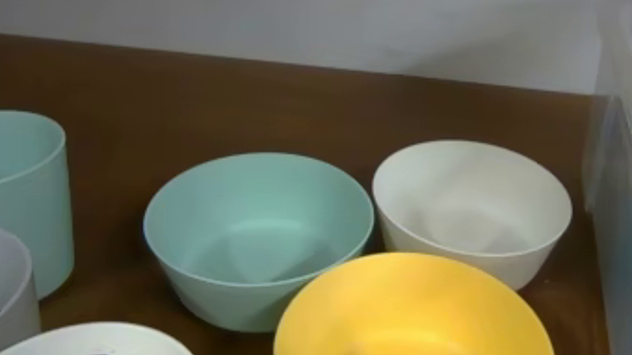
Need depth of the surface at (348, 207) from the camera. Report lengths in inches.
It's roughly 14.1 in from the lens.
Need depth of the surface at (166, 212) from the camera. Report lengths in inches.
It's roughly 13.6 in from the lens.
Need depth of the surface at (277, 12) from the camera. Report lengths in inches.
It's roughly 23.9 in from the lens.
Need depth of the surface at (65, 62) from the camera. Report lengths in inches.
It's roughly 24.5 in from the lens.
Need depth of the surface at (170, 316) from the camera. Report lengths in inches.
It's roughly 13.3 in from the lens.
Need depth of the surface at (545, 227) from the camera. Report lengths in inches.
It's roughly 13.8 in from the lens.
